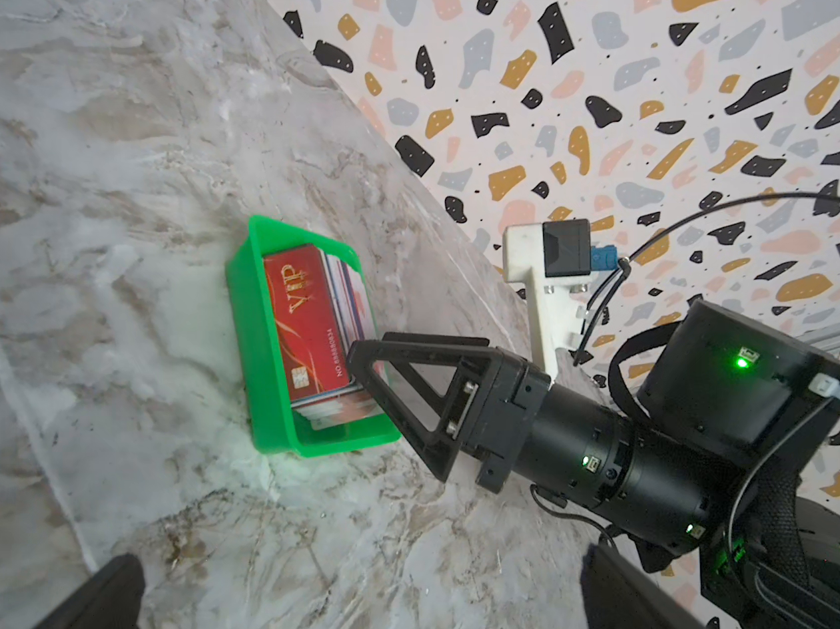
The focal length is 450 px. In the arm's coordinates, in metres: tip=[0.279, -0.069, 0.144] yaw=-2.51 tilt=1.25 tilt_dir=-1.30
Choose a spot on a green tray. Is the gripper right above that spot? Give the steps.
Green tray: pixel (281, 430)
Spot straight below the gripper: (98, 614)
Gap right in the image ≈ 0.056 m
Gap up in the image ≈ 0.079 m
Image right, in the arm's axes = (cos(yaw), sin(yaw)) = (cos(-2.51), sin(-2.51)) = (-0.807, -0.590)
Image up, in the arm's axes = (-sin(yaw), cos(yaw)) = (0.590, -0.807)
Move = gap right * image right + gap up * image up = 0.056 * (-0.807, -0.590) + 0.079 * (0.590, -0.807) = (0.001, -0.097) m
Goal = tip + move = (0.279, -0.069) + (0.001, -0.097) = (0.280, -0.166) m
Distance to move = sqrt(0.001^2 + (-0.097)^2) = 0.097 m
Lined up (within 0.02 m)? 0.097 >= 0.02, so no
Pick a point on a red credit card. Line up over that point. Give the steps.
Red credit card: pixel (316, 372)
Spot straight below the gripper: (98, 614)
Gap right in the image ≈ 0.067 m
Gap up in the image ≈ 0.110 m
Image right, in the arm's axes = (cos(yaw), sin(yaw)) = (cos(-2.51), sin(-2.51)) = (-0.807, -0.590)
Image up, in the arm's axes = (-sin(yaw), cos(yaw)) = (0.590, -0.807)
Move = gap right * image right + gap up * image up = 0.067 * (-0.807, -0.590) + 0.110 * (0.590, -0.807) = (0.011, -0.128) m
Goal = tip + move = (0.279, -0.069) + (0.011, -0.128) = (0.290, -0.197) m
Distance to move = sqrt(0.011^2 + (-0.128)^2) = 0.128 m
Lined up before the move (within 0.02 m)? 0.128 >= 0.02, so no
